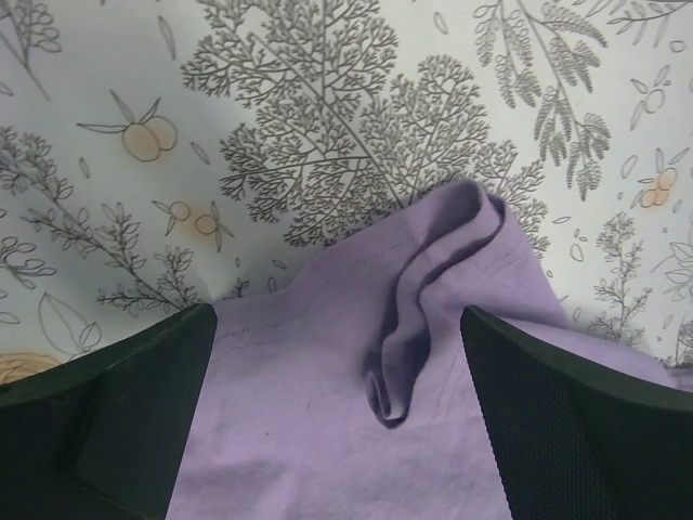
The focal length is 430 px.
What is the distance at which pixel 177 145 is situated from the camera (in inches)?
4.81

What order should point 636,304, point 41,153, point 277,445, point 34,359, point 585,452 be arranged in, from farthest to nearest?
point 636,304 → point 277,445 → point 34,359 → point 41,153 → point 585,452

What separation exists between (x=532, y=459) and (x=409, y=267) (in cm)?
7.6

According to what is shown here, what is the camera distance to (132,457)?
9.3 cm

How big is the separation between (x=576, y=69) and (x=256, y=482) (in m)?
0.206

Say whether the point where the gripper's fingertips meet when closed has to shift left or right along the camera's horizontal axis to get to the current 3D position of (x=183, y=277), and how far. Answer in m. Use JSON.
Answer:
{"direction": "left", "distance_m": 0.051}

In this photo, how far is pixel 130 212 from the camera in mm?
128

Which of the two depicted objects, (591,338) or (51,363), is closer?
(51,363)

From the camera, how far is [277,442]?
184mm

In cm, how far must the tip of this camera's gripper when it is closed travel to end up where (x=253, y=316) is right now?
2.9

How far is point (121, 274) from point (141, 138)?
46 mm

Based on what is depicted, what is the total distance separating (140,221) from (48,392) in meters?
0.069

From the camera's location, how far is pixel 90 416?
77 millimetres

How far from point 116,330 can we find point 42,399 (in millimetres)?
84

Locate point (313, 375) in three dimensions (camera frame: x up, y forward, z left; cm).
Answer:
(-4.5, 17.0, 1.0)

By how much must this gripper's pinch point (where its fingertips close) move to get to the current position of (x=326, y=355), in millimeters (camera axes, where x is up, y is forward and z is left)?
(-18, 18, 3)

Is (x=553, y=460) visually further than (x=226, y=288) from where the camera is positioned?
No

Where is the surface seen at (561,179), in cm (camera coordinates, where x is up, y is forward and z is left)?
(3.2, 15.9, -8.4)

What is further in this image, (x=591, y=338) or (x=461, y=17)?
(x=591, y=338)

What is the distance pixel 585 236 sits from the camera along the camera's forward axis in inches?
6.93

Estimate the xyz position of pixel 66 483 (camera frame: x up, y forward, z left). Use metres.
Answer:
(-0.037, 0.071, 0.046)

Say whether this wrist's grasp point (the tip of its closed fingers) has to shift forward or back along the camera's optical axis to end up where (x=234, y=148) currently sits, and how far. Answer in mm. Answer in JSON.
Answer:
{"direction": "back", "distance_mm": 23}

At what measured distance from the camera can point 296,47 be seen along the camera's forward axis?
11.7cm

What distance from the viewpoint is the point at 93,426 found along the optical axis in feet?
0.257

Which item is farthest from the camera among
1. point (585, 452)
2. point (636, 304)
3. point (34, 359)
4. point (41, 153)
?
point (636, 304)

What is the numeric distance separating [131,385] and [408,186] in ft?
0.336

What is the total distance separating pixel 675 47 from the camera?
0.470 feet
